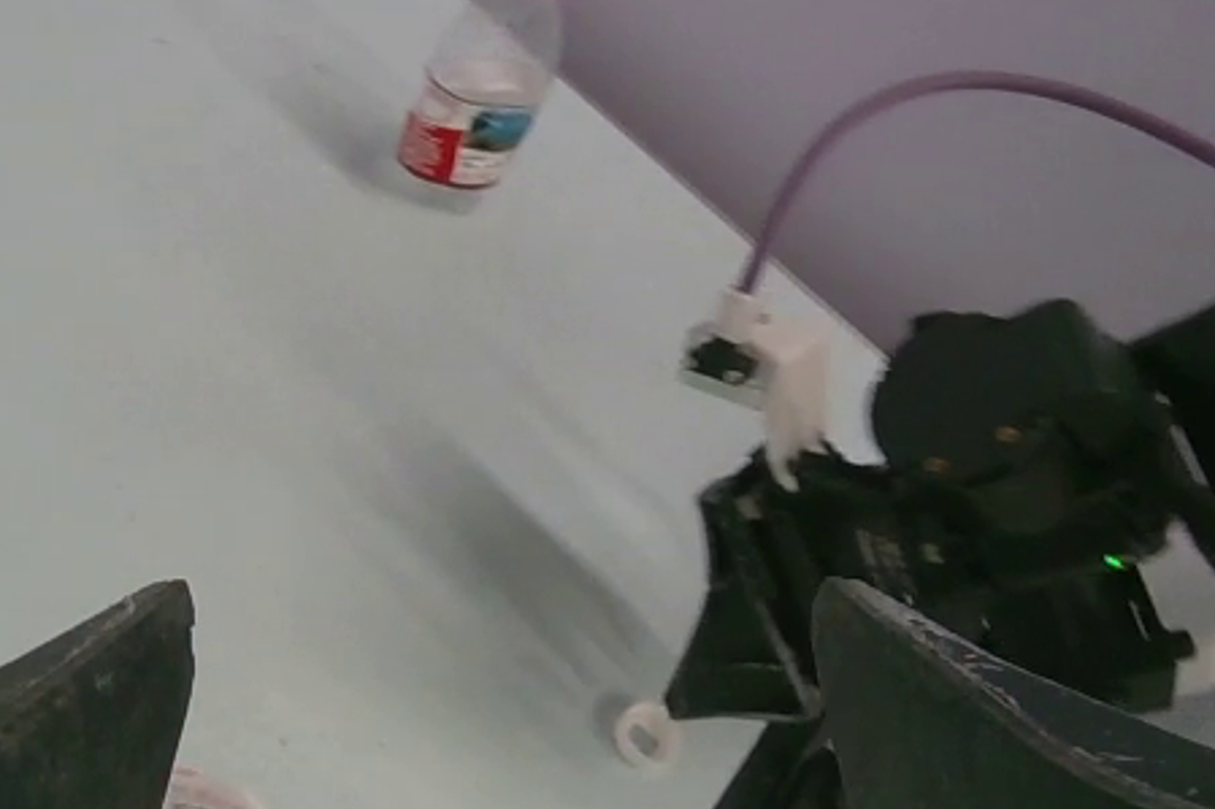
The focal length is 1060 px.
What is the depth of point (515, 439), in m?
0.577
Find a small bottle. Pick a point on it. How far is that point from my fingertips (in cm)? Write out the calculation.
Where the fingertips would meet: pixel (501, 602), depth ≈ 14.9 cm
Small bottle: pixel (496, 60), depth ≈ 57.8 cm
Ahead = object depth − fingertip depth = 57.8 − 14.9 = 42.9 cm
Right of the fingertips ≈ -0.8 cm
Down from the fingertips ≈ -24.6 cm
Distance = √(ahead² + right² + down²) = √(42.9² + (-0.8)² + (-24.6)²) = 49.5 cm
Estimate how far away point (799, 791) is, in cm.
52.4
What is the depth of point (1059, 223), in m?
0.705
